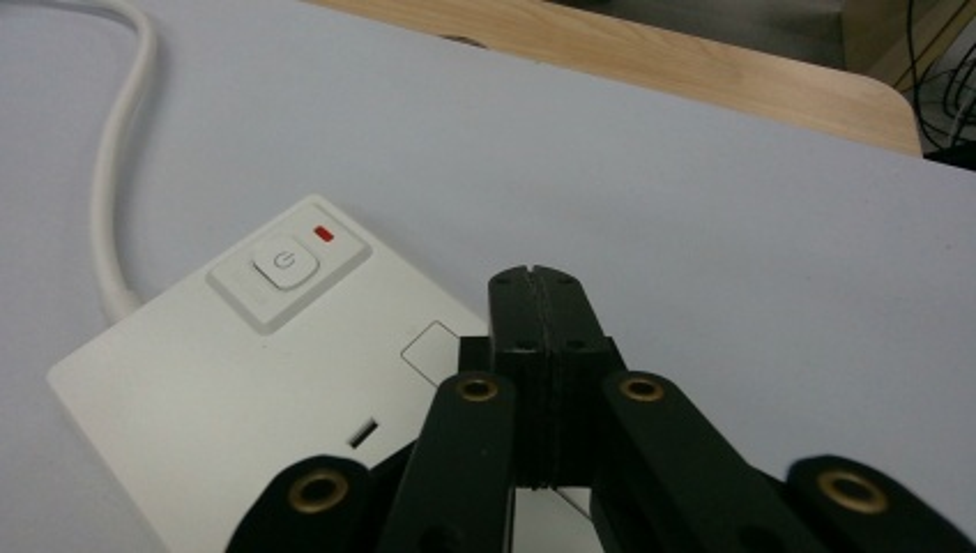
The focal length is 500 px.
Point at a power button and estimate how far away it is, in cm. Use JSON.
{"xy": [286, 263], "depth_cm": 13.9}
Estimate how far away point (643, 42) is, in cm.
29.7
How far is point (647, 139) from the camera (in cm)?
21.6
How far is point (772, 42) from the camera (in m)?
1.480
